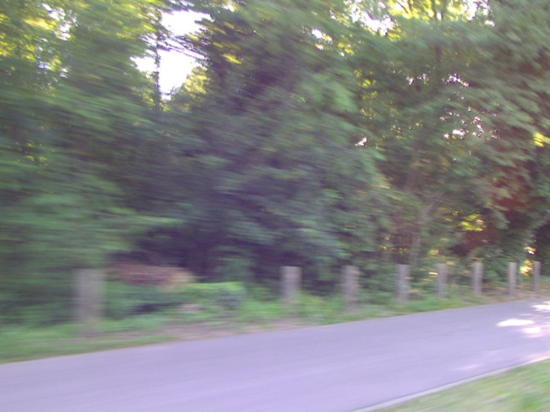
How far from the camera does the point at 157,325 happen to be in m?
8.09

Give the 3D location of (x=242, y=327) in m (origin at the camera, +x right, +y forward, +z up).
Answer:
(-0.49, 8.73, -1.71)

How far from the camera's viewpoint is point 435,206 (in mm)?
15683

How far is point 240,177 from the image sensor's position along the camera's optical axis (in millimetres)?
11135

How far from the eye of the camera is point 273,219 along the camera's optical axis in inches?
448

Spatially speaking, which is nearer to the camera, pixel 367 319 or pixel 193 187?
pixel 367 319

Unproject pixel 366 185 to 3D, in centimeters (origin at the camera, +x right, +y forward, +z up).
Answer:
(193, 1322, 42)

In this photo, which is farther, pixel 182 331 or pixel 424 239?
pixel 424 239

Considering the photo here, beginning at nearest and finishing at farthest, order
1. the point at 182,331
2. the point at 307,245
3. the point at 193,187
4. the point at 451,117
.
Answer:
the point at 182,331
the point at 307,245
the point at 193,187
the point at 451,117

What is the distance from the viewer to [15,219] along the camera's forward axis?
799 centimetres

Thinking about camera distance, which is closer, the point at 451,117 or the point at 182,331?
the point at 182,331

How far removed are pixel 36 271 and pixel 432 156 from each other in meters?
12.2

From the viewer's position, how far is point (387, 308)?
1162 cm

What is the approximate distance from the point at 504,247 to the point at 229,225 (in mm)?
10313

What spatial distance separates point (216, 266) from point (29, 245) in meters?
4.80

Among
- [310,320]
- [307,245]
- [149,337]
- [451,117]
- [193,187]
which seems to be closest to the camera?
[149,337]

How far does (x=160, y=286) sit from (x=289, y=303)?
7.02ft

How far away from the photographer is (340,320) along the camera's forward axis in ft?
33.3

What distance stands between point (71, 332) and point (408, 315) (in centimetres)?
627

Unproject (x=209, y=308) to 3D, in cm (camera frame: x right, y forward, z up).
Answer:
(-101, 904, -150)

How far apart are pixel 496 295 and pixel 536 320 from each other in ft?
11.8

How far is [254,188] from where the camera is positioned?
1190 cm

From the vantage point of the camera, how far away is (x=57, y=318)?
7.74 metres
